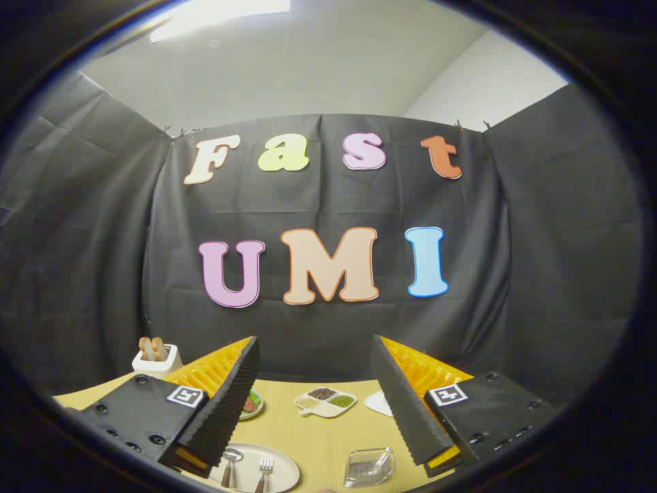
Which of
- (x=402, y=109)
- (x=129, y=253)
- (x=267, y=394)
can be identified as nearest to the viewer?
(x=267, y=394)

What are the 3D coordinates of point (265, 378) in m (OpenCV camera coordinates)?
(-0.259, 0.627, 0.750)

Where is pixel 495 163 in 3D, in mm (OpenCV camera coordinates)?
(998, -583, 975)

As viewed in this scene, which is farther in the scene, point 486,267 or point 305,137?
point 305,137

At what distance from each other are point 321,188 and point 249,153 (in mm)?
469

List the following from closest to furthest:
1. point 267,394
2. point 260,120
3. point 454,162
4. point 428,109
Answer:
point 267,394
point 454,162
point 260,120
point 428,109

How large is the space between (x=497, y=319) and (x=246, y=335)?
44.42 inches

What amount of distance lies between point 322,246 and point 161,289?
0.80m

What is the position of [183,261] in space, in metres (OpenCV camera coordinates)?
(-0.656, 0.070, 0.868)

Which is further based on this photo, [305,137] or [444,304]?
[305,137]

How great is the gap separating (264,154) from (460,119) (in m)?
1.62

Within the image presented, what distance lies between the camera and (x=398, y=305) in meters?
0.81

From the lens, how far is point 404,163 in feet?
3.22

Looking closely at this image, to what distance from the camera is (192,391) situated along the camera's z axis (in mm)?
60

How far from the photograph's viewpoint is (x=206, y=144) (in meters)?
1.08

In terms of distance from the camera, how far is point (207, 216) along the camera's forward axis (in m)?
0.93

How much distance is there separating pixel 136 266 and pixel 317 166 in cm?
107.6

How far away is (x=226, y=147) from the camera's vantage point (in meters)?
1.06

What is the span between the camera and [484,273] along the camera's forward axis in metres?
0.82

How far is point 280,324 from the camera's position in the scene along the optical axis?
0.81m

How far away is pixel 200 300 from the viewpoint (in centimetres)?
82.4

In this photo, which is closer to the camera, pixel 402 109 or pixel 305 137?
pixel 305 137

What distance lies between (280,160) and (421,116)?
76.51 inches
